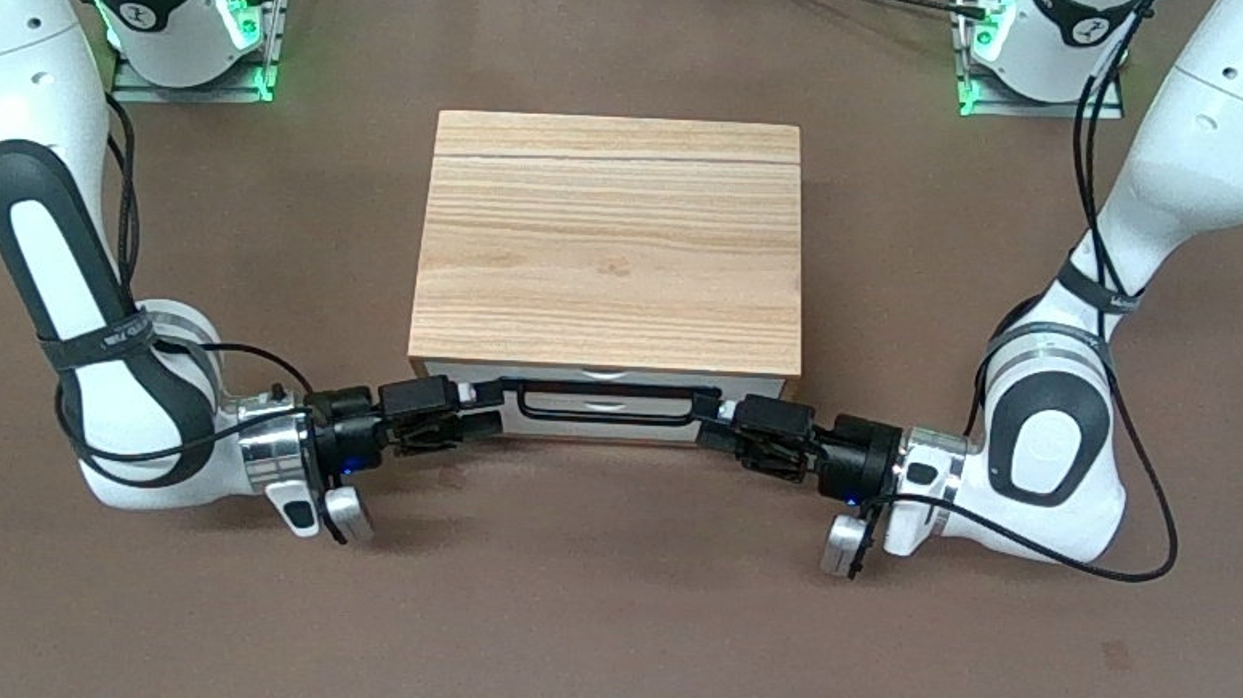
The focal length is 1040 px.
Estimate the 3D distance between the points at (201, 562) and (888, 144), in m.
0.909
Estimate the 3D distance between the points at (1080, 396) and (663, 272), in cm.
36.5
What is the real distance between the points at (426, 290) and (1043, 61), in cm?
78.5
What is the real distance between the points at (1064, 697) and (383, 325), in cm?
81.3
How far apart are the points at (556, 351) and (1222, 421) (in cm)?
74.1
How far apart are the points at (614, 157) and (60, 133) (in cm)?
47.9
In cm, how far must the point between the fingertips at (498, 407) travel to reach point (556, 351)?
7.8
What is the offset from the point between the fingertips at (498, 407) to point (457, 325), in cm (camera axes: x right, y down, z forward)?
-3.5, -7.2, -2.0
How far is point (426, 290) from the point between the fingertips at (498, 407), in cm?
12.3
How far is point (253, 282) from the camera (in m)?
1.188
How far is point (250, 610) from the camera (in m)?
1.064
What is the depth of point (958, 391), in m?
1.138
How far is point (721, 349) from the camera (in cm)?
92.2
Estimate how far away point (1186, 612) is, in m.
1.063
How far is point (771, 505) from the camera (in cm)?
110.2
